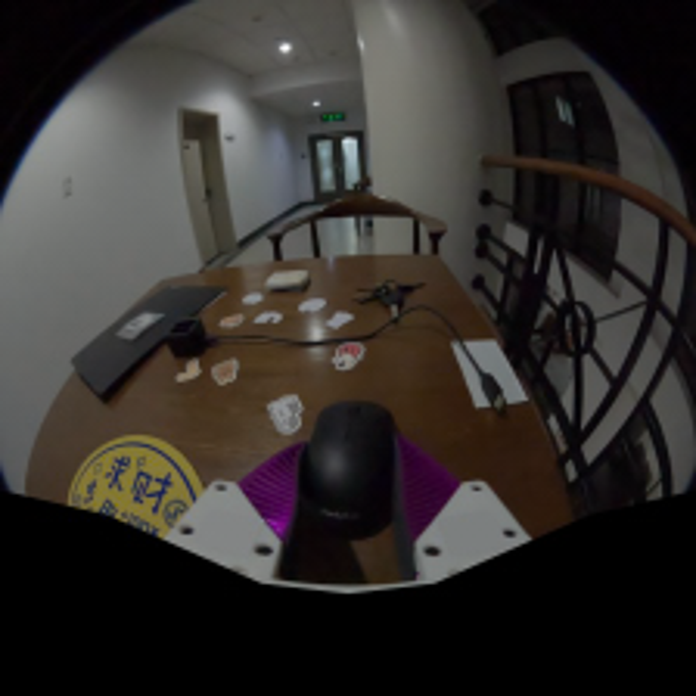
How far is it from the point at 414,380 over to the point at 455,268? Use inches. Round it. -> 50
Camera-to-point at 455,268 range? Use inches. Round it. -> 53
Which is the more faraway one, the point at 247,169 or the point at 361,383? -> point at 247,169
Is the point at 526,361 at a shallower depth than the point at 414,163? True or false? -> true
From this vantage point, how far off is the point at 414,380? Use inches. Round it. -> 10
